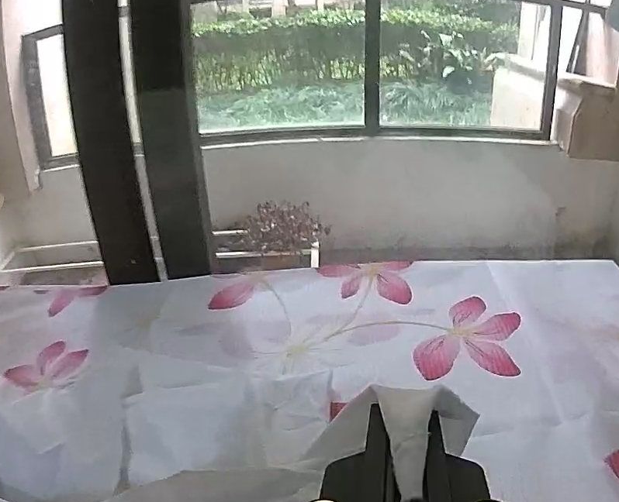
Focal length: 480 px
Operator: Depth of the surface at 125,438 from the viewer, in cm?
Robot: 28.0
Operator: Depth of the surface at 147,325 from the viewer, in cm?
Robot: 40.4
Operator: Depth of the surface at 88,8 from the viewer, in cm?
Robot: 38.4
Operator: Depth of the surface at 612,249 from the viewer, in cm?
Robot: 178.6
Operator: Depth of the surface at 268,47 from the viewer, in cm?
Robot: 172.7
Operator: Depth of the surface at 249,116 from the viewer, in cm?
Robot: 185.5
